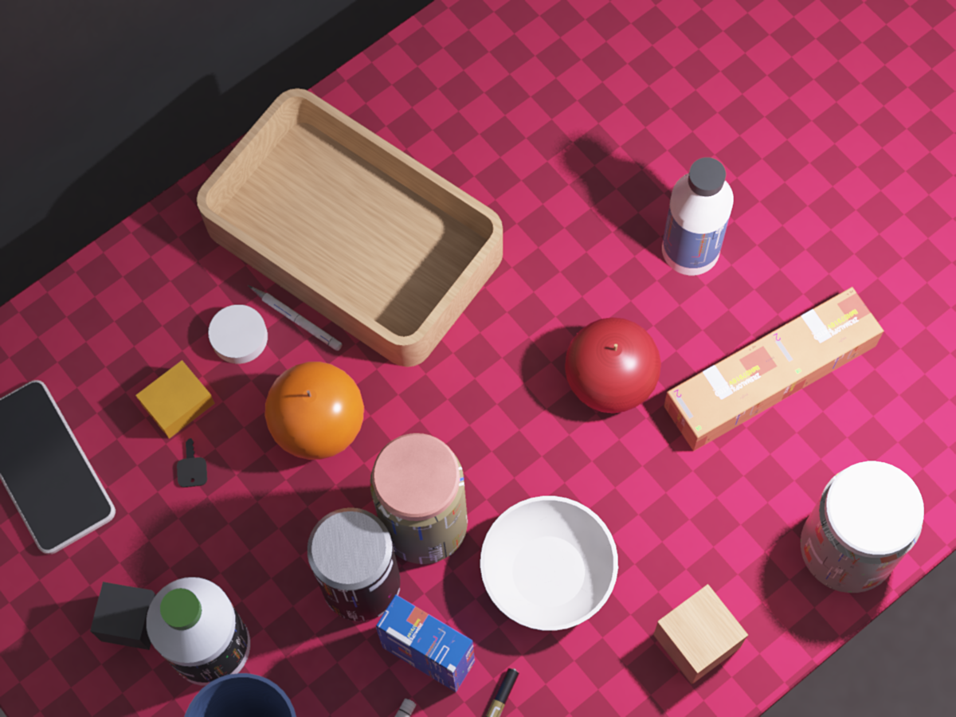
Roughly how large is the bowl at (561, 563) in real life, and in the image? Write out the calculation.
Physical size ≈ 11.2 cm
Opposite edges: (481, 563), (617, 563)
Size in pixels = 617 − 481 = 136 px
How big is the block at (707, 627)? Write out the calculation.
Physical size ≈ 6.1 cm
Opposite edges: (670, 656), (729, 611)
Size in pixels = √((729 − 670)² + (656 − 611)²) = 74 px
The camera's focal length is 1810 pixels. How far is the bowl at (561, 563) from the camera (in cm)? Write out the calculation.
Distance = focal length × physical size ÷ size in pixels = 1810 × 11.2 ÷ 136 = 149.1 cm
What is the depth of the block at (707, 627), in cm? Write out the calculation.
Distance = focal length × physical size ÷ size in pixels = 1810 × 6.1 ÷ 74 = 149.2 cm
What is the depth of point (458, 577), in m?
1.521
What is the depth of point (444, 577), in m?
1.521
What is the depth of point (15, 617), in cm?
151.6
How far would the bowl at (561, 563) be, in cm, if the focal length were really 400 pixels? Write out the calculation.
Distance = focal length × physical size ÷ size in pixels = 400 × 11.2 ÷ 136 = 32.9 cm
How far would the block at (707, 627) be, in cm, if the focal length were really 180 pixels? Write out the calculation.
Distance = focal length × physical size ÷ size in pixels = 180 × 6.1 ÷ 74 = 14.8 cm
